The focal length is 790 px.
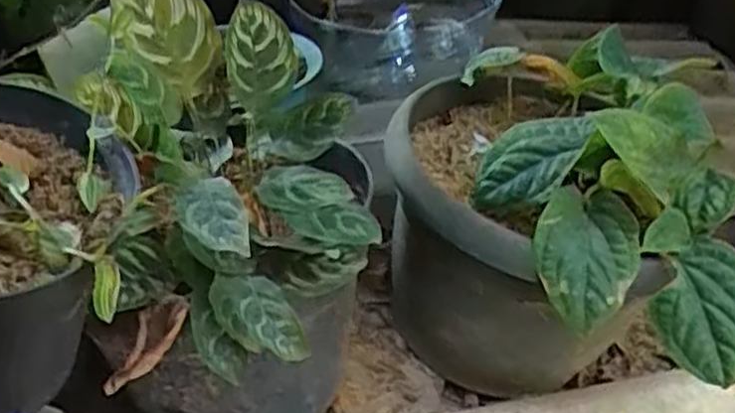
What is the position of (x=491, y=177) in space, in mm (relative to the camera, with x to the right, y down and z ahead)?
(86, -20, 554)

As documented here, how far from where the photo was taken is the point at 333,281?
44.0 centimetres

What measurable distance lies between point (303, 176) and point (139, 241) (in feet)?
0.328

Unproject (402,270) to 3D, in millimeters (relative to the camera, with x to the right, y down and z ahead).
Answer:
(27, 50, 617)

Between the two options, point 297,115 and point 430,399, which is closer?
point 297,115

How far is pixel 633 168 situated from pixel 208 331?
0.872 feet

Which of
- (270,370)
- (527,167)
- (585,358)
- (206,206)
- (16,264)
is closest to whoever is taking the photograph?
(16,264)

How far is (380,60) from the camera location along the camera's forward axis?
38.28 inches

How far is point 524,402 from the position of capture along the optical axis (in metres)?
0.620

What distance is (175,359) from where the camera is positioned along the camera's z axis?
17.99 inches

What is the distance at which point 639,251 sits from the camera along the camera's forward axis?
0.503 m

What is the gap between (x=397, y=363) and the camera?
2.125ft

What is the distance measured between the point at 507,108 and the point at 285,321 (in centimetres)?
34.2

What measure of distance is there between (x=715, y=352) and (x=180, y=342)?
1.038ft

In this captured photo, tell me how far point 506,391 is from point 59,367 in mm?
358

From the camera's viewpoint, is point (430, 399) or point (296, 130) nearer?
point (296, 130)

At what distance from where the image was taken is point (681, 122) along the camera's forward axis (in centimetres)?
50.7

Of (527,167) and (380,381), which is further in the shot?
(380,381)

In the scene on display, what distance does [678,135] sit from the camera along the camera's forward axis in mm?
508

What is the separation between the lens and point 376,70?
0.976m

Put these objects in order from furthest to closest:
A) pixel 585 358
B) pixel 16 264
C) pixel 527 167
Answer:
pixel 585 358, pixel 527 167, pixel 16 264

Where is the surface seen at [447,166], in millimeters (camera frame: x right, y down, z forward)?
(60, -31, 604)
